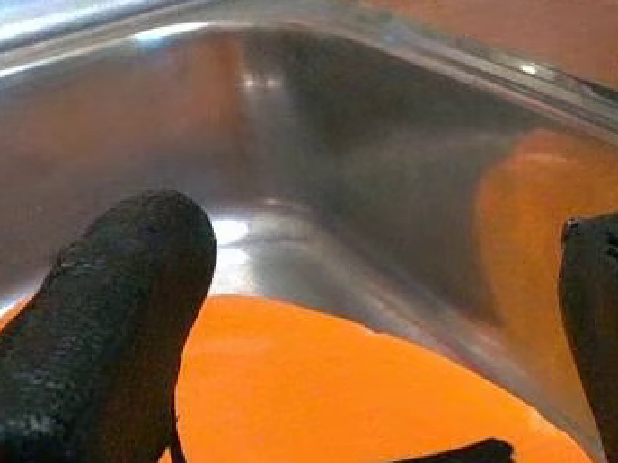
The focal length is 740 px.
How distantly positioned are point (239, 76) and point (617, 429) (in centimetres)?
36.3

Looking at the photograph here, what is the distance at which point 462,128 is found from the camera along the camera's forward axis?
0.33 m

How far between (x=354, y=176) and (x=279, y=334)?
10.1 centimetres

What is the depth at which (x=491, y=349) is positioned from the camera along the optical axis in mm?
359

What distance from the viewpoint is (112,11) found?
447 mm

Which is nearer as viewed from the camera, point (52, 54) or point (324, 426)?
point (324, 426)

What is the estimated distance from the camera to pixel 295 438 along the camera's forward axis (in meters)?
0.32

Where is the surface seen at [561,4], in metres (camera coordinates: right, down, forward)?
(0.142, -0.128, 0.398)

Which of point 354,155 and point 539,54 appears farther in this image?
point 354,155

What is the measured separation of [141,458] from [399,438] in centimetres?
26.4

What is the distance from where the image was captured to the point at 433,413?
0.34 meters

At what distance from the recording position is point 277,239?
1.482 feet

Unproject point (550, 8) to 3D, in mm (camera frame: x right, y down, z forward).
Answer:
(135, -125, 395)

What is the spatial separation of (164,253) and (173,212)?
11 mm

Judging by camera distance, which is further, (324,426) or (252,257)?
(252,257)

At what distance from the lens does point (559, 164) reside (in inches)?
11.24

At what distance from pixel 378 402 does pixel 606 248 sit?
26.9cm

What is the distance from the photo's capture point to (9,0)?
44.2cm

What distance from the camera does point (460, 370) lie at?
36.3 centimetres

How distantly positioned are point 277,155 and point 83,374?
0.38 m

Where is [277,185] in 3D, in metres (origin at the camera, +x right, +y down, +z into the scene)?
(-0.020, -0.028, 0.446)
